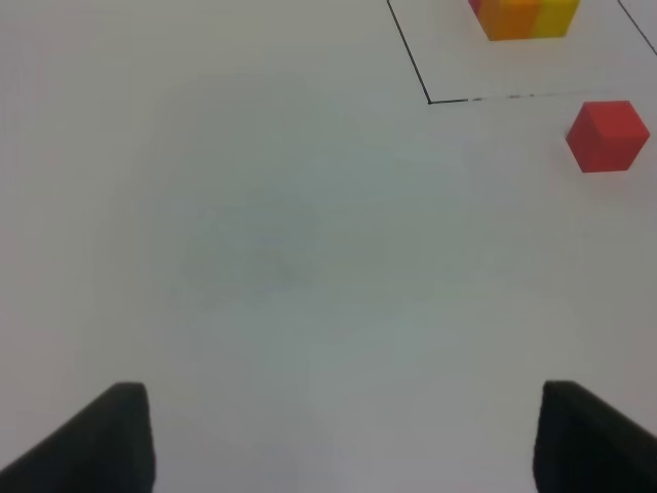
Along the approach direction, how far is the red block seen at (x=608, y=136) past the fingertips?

0.365 metres.

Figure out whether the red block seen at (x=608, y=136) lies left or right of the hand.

Right.

